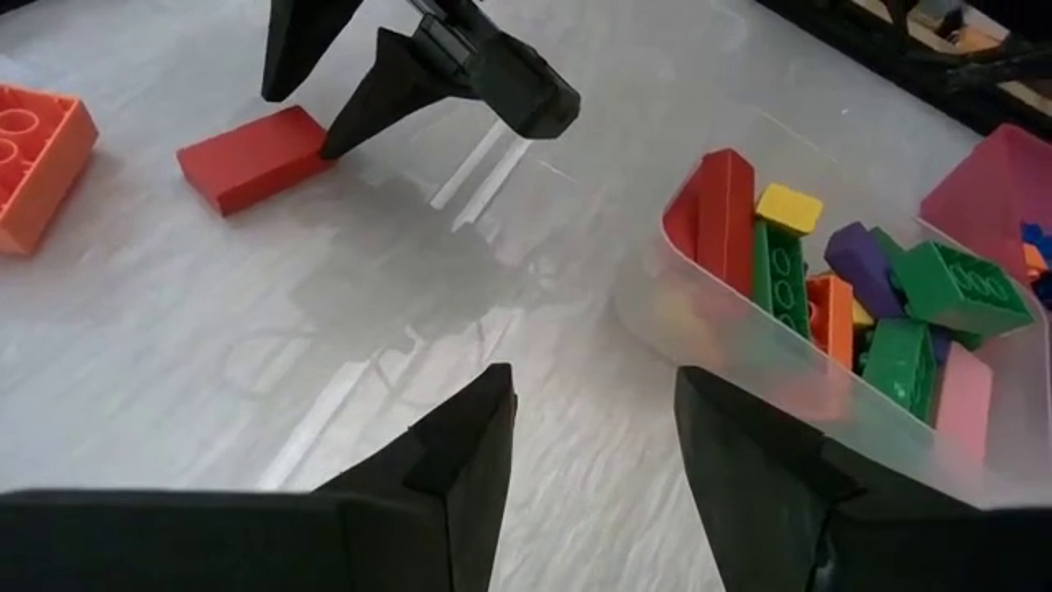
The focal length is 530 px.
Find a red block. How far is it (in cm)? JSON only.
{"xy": [253, 161], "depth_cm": 23.5}
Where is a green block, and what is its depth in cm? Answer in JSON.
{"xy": [962, 296], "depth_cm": 22.3}
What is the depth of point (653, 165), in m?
0.339
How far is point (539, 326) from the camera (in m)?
0.255
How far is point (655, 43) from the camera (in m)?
0.413
